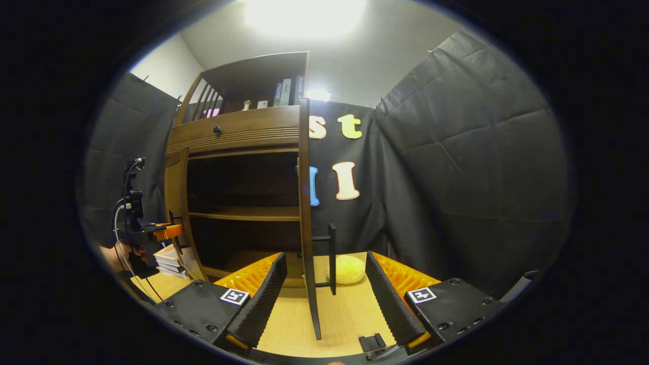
pixel (302, 184) depth	17.8 cm
sensor-to-pixel (320, 302) distance	47.2 cm
depth at pixel (322, 234)	126.1 cm
depth of pixel (296, 250)	79.0 cm
pixel (234, 196) ↔ pixel (302, 184) distance	72.9 cm
camera range to pixel (350, 176)	129.2 cm
pixel (386, 235) → pixel (320, 302) length	80.7 cm
